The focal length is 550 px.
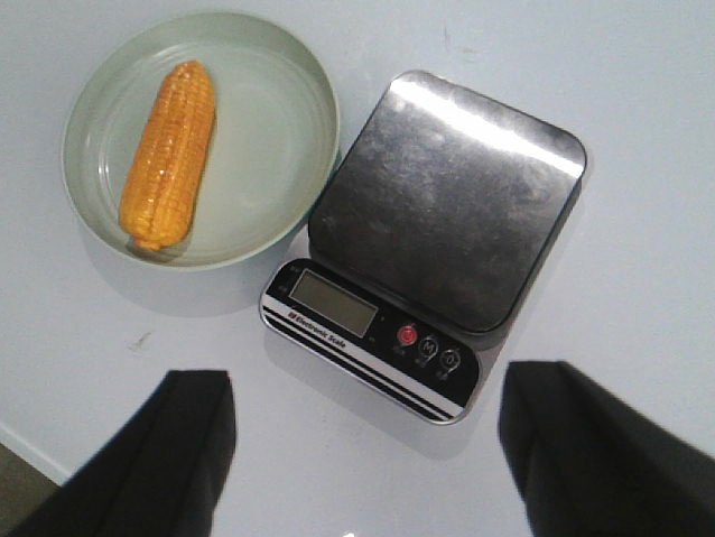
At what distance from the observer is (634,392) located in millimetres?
337

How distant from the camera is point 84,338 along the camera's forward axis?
380mm

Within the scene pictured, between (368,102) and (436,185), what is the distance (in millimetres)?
103

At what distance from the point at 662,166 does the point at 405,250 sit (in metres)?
0.19

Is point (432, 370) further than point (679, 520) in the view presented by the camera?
Yes

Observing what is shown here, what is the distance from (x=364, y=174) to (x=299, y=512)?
0.691ft

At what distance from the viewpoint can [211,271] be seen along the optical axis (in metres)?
0.38

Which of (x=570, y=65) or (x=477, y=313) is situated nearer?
(x=477, y=313)

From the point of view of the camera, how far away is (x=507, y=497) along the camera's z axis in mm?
328

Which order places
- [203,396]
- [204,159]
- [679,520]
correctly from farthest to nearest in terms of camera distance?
1. [204,159]
2. [203,396]
3. [679,520]

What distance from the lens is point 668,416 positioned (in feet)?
1.09

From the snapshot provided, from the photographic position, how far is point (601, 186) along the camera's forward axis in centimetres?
37.3

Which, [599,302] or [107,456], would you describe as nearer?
[107,456]

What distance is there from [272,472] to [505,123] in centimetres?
26.2

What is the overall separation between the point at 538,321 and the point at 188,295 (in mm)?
233

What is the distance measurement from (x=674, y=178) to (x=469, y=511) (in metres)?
0.25

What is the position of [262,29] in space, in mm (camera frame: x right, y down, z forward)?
(-70, -176, 404)

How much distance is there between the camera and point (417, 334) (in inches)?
13.20

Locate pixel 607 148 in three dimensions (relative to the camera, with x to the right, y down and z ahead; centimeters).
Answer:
(17.2, -8.2, 38.1)

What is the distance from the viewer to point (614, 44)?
40.1 centimetres

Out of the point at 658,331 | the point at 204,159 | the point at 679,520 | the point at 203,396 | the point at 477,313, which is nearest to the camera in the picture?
the point at 679,520

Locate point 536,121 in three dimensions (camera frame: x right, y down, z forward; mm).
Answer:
(113, -93, 349)

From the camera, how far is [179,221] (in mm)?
365
